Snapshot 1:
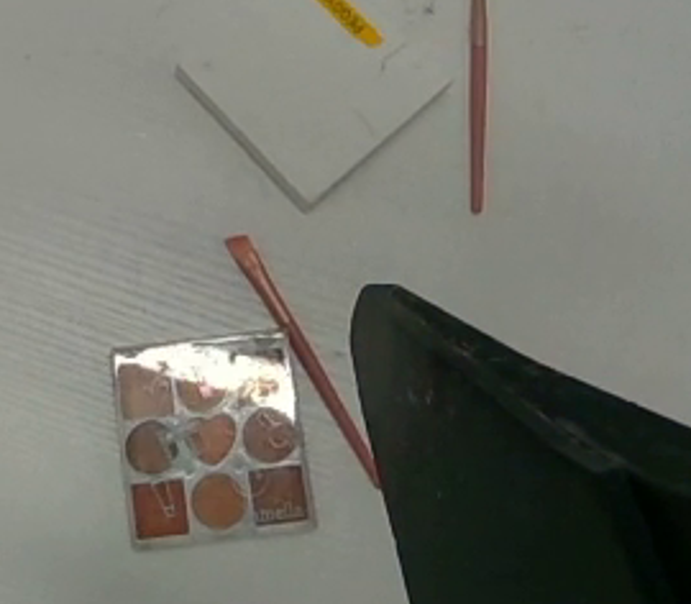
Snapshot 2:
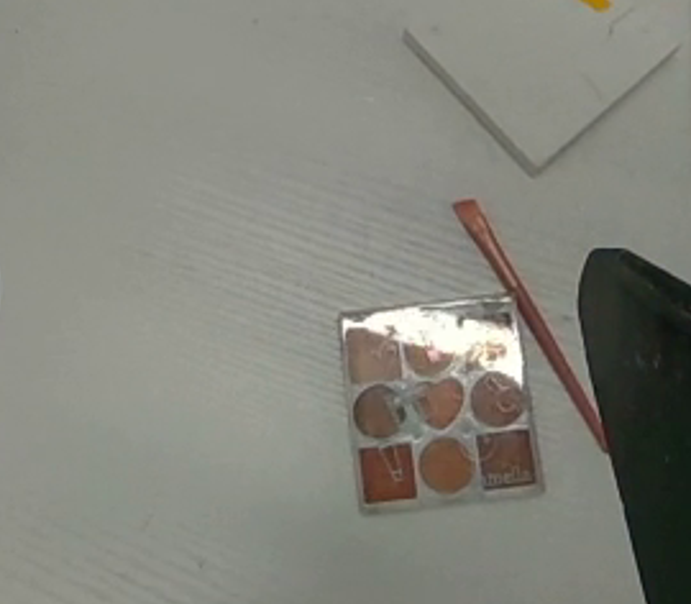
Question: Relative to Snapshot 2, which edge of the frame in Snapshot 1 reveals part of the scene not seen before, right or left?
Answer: Right

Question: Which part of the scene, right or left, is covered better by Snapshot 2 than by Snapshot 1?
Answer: Left

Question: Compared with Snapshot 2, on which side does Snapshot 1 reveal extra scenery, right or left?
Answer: Right

